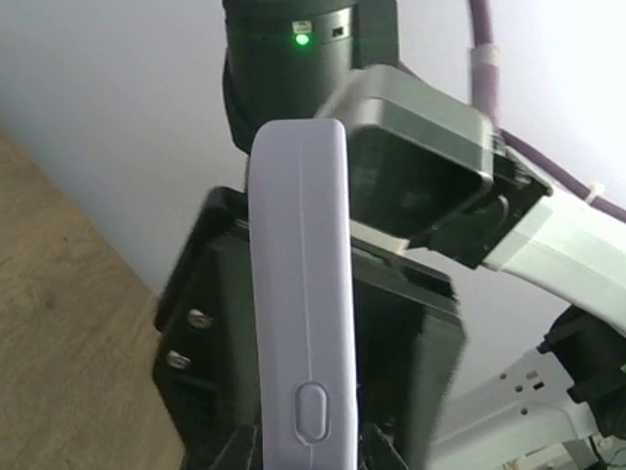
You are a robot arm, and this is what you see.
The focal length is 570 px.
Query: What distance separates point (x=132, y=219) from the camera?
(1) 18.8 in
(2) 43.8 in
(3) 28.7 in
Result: (3)
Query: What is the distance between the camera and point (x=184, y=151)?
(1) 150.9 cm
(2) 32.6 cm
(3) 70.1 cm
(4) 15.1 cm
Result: (3)
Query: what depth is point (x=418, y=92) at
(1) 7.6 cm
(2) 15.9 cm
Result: (2)
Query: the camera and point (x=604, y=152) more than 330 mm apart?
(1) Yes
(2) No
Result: (1)
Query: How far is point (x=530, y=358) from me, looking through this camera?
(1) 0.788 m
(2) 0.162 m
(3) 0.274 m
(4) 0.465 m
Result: (4)
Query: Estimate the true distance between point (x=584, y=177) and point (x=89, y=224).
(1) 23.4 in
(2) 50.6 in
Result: (1)
